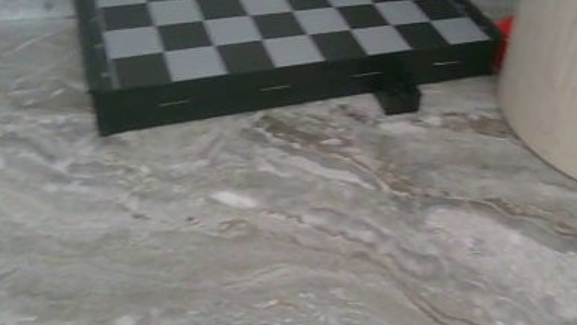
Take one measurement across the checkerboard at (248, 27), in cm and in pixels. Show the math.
Actual size: about 34.8 cm
Opposite edges: (84, 38), (477, 12)
Size in pixels = sqrt((477 - 84)^2 + (38 - 12)^2) = 394 px
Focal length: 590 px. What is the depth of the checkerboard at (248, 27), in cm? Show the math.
Distance from the camera = focal length * actual size / size in pixels = 590 * 34.8 / 394 = 52.1 cm
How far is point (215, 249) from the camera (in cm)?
38.2
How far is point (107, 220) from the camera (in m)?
0.388
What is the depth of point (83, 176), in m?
0.412
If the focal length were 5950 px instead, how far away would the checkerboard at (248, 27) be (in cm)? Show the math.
Distance from the camera = focal length * actual size / size in pixels = 5950 * 34.8 / 394 = 525.5 cm
